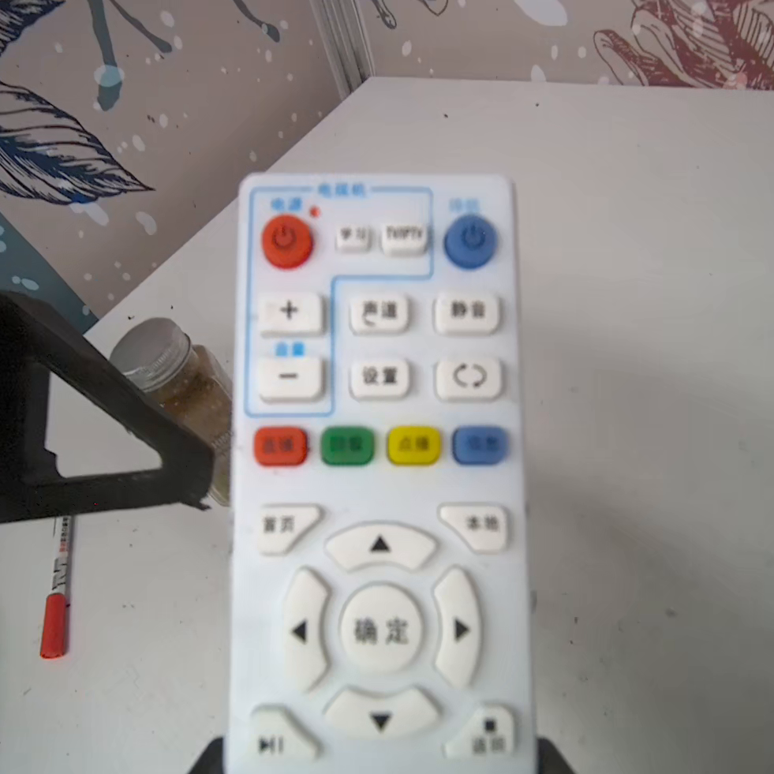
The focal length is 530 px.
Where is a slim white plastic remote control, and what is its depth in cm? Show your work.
Location: (382, 739)
Edges: (233, 558), (526, 558)
Size in pixels = 526 − 233 = 293 px
Actual size ≈ 4.5 cm
Distance = focal length × actual size / size in pixels = 530 × 4.5 / 293 = 8.1 cm
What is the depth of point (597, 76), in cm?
53.6
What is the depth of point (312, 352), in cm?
8.6
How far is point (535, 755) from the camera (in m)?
0.078
